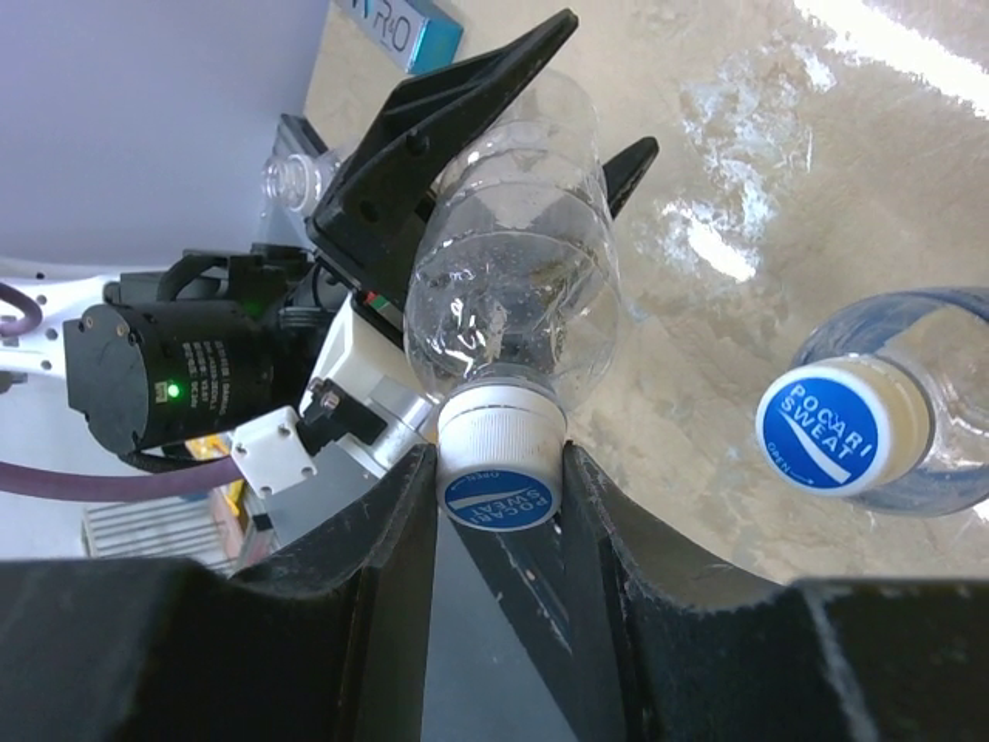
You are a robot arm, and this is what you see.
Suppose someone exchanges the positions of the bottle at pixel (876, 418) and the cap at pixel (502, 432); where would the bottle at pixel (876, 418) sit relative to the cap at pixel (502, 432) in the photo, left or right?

left

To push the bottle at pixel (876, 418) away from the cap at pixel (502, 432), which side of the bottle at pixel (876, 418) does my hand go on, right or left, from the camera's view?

left

